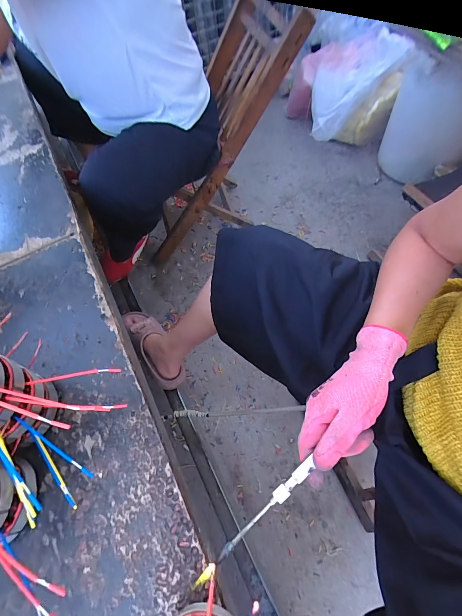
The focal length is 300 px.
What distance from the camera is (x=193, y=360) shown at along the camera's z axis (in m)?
0.954

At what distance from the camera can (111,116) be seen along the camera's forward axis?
69.5cm

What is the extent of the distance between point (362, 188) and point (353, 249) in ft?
1.024

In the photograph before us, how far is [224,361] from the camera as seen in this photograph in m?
0.939

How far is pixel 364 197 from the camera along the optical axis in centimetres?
119.0

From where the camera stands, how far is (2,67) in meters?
0.838

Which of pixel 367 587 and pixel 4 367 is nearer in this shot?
pixel 4 367

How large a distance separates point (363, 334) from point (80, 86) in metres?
0.760

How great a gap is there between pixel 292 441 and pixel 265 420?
9.4 cm

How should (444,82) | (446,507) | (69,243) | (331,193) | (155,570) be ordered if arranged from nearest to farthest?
(155,570) < (446,507) < (69,243) < (444,82) < (331,193)

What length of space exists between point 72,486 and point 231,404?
1.934 feet

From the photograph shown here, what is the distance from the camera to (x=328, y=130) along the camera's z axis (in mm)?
1175

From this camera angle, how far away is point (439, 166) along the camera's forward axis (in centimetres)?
107.9

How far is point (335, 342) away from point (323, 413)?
0.655 ft

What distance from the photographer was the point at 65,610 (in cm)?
28.1

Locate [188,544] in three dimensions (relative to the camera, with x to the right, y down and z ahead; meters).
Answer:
(-0.043, 0.235, 0.294)

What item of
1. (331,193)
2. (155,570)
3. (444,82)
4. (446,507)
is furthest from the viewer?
(331,193)

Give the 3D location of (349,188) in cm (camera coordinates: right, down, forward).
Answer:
(48.2, -48.8, 120.3)

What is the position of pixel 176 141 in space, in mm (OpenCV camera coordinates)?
(-138, -420, 746)

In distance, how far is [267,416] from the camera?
2.826 feet

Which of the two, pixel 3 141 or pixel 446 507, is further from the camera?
pixel 3 141

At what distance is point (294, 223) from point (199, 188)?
43.2cm

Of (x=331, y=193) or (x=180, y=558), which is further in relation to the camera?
(x=331, y=193)
